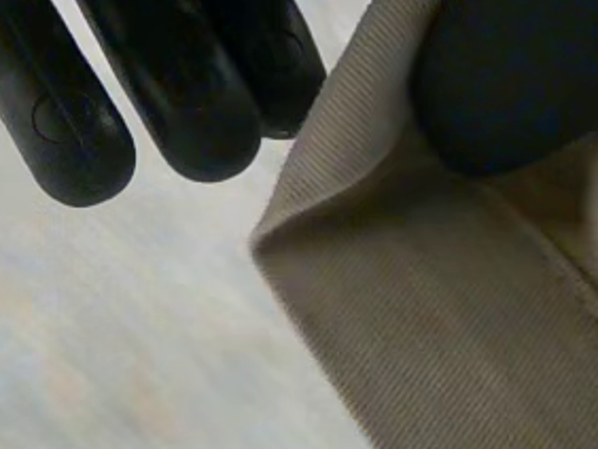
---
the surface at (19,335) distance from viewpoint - 28 inches
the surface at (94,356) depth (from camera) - 28 inches
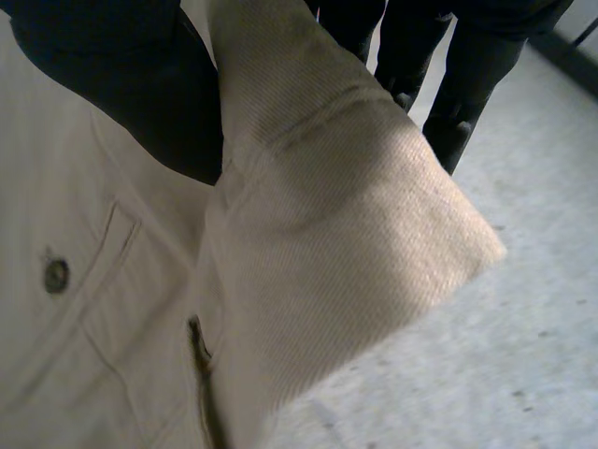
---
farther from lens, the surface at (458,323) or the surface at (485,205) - the surface at (485,205)
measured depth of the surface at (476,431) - 20 inches
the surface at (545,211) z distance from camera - 31 inches
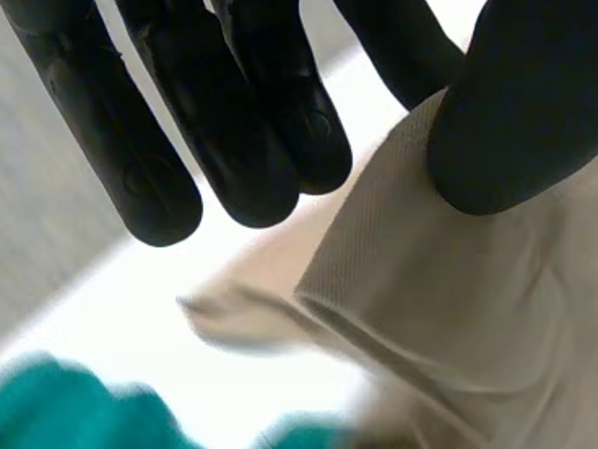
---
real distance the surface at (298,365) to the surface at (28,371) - 8 inches
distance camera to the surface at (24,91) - 27 inches
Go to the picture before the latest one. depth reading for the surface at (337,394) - 20 inches
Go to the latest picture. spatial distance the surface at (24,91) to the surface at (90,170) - 4 inches
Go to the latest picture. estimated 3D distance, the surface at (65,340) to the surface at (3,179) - 7 inches
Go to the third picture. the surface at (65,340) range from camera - 26 inches
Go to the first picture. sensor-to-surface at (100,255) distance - 28 inches
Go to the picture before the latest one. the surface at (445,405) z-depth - 21 inches
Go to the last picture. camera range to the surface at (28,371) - 20 inches
